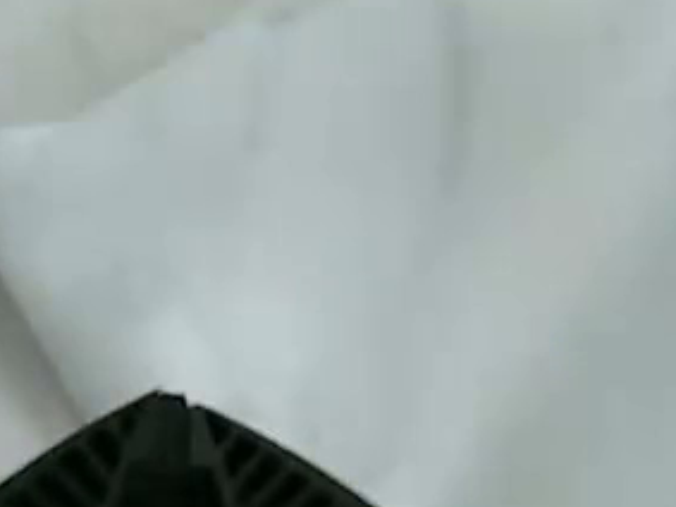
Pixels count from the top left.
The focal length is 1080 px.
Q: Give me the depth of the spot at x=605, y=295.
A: About 16.0 cm.
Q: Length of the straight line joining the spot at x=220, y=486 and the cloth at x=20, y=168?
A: About 6.6 cm.
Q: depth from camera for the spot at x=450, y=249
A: About 15.8 cm.
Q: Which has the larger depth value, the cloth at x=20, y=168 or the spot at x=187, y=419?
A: The cloth at x=20, y=168.
